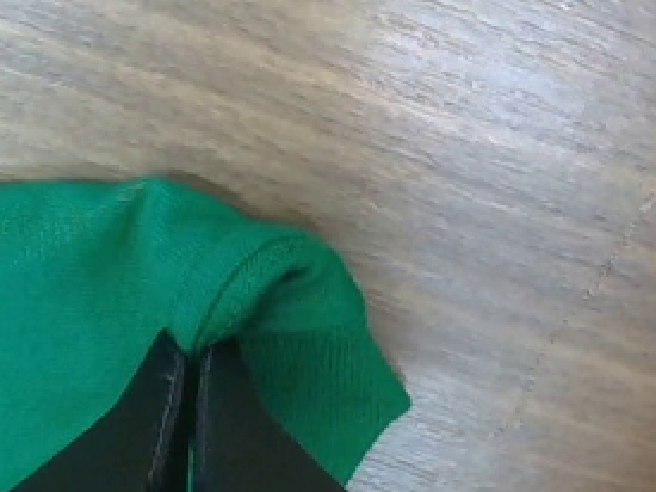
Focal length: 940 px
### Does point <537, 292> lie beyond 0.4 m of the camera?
No.

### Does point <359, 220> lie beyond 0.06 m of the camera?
Yes.

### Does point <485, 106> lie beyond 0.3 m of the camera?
No.

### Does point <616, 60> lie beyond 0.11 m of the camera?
Yes.

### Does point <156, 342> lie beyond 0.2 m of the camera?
No.

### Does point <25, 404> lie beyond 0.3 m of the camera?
No.

